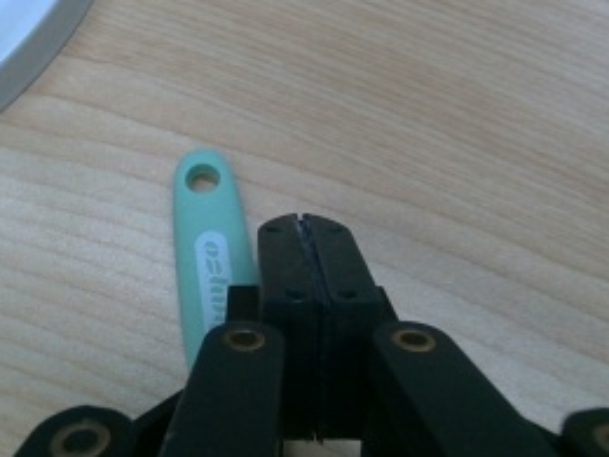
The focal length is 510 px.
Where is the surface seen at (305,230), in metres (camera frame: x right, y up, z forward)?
(0.000, 0.000, 0.097)

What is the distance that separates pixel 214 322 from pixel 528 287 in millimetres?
74

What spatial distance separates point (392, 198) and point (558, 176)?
43 mm

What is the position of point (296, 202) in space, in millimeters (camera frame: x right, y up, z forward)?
(-2, 6, 124)

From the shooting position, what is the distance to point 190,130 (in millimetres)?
128

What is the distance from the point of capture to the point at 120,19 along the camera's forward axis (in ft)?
0.451

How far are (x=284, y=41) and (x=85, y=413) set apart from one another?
0.111m

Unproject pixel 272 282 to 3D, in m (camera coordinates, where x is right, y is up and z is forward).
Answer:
(-0.005, -0.009, 0.081)

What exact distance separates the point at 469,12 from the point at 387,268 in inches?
3.18

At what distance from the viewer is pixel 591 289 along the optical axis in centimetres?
12.5

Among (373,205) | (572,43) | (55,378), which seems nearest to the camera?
(55,378)

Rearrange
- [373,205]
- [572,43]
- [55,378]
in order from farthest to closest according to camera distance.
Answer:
[572,43], [373,205], [55,378]

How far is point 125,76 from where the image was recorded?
13.2 cm

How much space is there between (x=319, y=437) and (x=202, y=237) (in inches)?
1.97

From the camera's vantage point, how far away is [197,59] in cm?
13.5

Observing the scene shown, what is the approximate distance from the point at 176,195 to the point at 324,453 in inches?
2.51

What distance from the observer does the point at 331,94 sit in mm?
135

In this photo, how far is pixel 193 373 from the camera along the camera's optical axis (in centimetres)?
6.4

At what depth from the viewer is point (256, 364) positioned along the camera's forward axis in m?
0.066

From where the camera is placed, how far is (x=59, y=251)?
0.375 ft

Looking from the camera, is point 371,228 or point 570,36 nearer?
point 371,228

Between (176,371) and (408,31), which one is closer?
(176,371)

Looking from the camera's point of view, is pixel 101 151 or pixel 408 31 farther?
pixel 408 31
